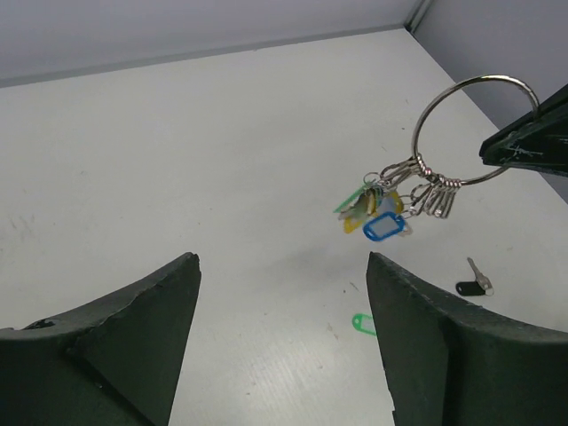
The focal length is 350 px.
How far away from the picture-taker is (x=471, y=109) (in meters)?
0.72

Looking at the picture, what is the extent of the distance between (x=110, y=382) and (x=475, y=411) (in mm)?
75

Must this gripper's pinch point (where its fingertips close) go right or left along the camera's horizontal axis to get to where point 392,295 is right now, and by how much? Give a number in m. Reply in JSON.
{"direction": "right", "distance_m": 0.035}

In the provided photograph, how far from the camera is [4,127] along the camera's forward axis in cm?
46.4

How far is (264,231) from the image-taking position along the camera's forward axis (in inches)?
18.73

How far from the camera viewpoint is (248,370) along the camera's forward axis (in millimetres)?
388

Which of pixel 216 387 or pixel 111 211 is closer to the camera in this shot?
pixel 216 387

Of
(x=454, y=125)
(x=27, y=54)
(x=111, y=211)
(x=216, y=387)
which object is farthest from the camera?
(x=454, y=125)

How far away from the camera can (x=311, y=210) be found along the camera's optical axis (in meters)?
0.51

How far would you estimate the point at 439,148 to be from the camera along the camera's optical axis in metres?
0.64

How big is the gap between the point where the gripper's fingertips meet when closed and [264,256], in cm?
31.1

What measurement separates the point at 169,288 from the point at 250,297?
326 millimetres

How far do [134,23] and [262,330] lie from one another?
19.60 inches

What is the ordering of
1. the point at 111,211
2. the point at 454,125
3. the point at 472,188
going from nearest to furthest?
the point at 111,211 < the point at 472,188 < the point at 454,125

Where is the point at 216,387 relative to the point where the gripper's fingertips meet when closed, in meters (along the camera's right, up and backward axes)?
(-0.074, -0.166, -0.223)

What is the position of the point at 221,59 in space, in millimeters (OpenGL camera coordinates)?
(-113, 282, -624)

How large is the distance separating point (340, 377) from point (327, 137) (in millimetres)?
372

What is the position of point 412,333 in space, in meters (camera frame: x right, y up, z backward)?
(0.035, -0.032, -0.095)

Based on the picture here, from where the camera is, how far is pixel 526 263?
556 millimetres

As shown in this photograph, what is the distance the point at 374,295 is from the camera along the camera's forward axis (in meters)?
0.13

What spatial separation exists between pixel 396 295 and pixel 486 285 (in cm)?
49.2

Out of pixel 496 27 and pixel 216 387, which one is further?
pixel 496 27

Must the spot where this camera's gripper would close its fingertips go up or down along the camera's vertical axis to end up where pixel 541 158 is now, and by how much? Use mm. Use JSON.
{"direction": "up", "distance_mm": 58}

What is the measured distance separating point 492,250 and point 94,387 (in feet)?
2.00

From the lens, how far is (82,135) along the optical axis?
0.48 meters

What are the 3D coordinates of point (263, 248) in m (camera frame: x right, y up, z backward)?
(-0.028, -0.042, -0.463)

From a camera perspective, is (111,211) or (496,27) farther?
(496,27)
